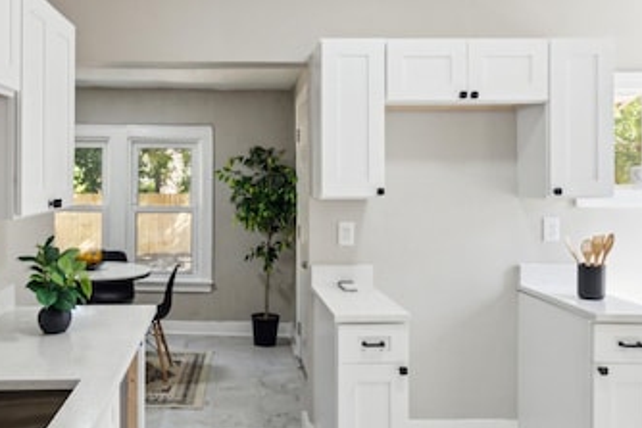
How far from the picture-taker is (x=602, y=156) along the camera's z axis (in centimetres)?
346

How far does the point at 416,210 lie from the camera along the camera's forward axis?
3.66 m

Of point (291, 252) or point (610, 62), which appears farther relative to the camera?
point (291, 252)

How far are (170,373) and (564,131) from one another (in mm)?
3244

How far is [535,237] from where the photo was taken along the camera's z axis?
3.73 m

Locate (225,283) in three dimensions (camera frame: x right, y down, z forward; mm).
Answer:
(-935, 669, 6375)

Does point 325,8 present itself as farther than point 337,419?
Yes

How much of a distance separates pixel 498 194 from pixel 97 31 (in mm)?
2292

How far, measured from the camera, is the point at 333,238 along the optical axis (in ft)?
11.7

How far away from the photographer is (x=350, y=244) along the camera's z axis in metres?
3.59

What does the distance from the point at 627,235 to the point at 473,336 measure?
0.96m

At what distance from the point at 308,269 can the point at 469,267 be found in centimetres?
85

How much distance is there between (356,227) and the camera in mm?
3601

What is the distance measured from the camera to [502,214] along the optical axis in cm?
372

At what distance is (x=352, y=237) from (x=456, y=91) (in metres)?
0.91

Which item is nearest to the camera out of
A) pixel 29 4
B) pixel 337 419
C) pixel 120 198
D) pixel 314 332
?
pixel 29 4

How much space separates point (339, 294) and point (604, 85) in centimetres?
164

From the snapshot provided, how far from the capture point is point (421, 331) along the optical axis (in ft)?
12.1

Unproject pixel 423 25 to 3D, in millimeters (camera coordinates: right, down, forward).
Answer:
(521, -987, 3545)

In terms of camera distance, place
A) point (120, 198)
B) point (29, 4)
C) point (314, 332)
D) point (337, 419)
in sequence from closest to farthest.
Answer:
1. point (29, 4)
2. point (337, 419)
3. point (314, 332)
4. point (120, 198)

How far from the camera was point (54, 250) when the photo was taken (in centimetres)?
238

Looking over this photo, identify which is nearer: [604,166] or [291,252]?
[604,166]

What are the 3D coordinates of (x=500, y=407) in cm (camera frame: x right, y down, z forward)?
(93, 103, 375)
